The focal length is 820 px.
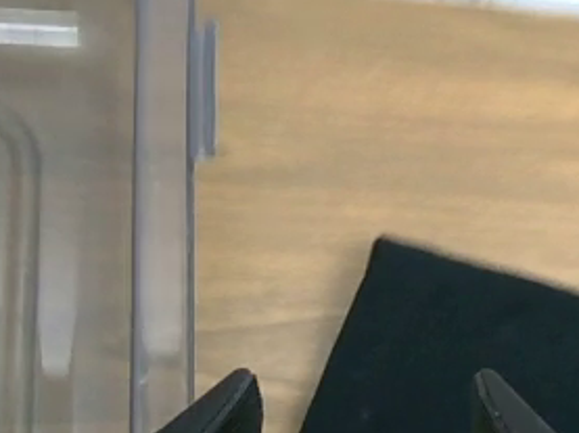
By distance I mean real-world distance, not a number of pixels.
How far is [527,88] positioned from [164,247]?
17.6 centimetres

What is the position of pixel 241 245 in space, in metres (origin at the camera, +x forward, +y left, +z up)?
(0.289, 0.016, -0.011)

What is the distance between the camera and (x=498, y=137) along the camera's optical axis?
1.004ft

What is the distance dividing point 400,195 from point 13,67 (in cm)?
14.3

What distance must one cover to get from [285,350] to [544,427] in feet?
0.574

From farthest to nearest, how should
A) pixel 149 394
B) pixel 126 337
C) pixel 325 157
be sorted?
pixel 325 157 → pixel 126 337 → pixel 149 394

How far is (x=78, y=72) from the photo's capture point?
0.306 metres

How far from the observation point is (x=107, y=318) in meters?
0.279

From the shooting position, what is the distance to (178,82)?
0.206 metres

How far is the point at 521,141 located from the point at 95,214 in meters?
0.157

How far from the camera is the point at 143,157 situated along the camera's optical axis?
0.206 metres

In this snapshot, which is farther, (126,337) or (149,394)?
(126,337)

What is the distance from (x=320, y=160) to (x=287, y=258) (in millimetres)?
39

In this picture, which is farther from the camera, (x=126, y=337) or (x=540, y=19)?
(x=540, y=19)

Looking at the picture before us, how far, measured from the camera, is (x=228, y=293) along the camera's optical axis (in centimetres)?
28.4

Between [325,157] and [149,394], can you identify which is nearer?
[149,394]

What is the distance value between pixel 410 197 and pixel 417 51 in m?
0.060

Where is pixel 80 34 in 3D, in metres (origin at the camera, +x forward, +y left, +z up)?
(0.311, 0.074, 0.064)

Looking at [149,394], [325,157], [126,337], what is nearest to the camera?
[149,394]

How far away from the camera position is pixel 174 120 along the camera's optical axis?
203 millimetres

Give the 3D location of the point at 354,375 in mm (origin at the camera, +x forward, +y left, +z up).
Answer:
(272, -22, -54)

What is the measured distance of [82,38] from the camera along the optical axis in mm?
310

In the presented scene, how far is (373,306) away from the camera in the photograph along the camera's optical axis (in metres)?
0.280
